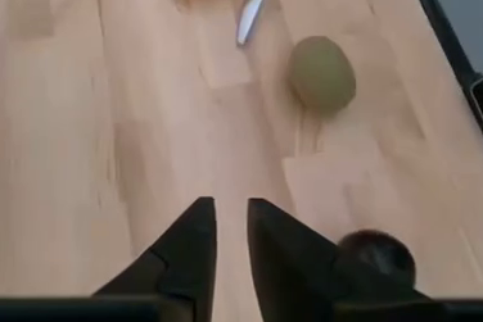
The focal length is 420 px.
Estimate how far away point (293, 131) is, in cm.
38.0
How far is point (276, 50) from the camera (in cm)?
41.2
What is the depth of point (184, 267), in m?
0.068
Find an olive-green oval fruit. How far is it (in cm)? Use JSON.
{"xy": [321, 72], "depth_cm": 35.4}
